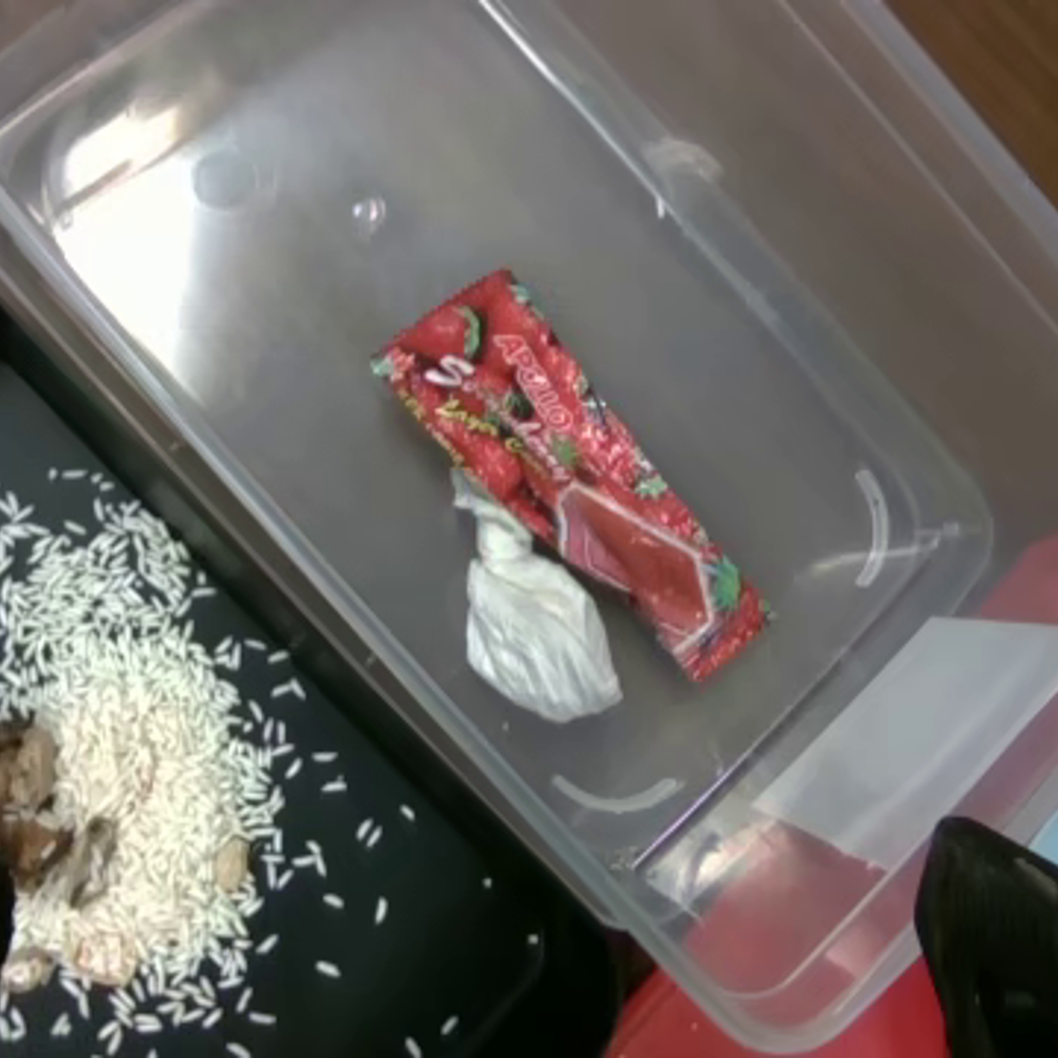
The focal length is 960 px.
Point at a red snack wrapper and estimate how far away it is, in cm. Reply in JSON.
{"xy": [486, 380], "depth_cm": 28.0}
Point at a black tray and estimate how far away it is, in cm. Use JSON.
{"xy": [495, 953], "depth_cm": 28.0}
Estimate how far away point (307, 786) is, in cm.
27.5
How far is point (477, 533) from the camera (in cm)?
29.0
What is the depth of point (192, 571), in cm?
27.7
